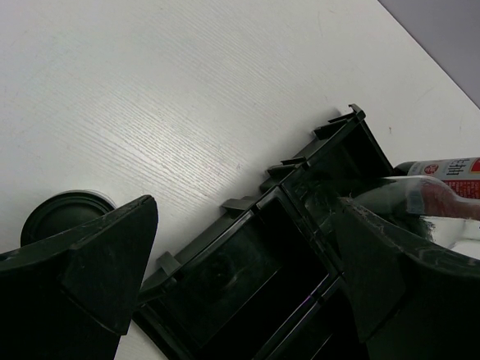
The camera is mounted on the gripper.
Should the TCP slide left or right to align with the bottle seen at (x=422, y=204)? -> Right.
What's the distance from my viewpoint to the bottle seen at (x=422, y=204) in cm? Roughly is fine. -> 24 cm from the camera.
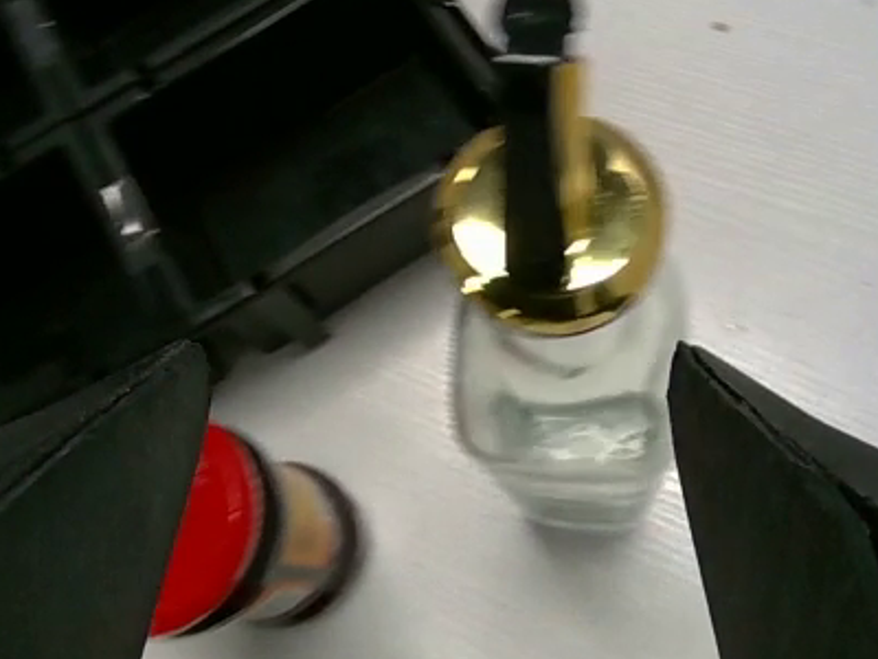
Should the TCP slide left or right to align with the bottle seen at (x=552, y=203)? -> Right.
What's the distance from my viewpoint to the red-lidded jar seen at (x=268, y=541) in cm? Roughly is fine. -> 26 cm from the camera.
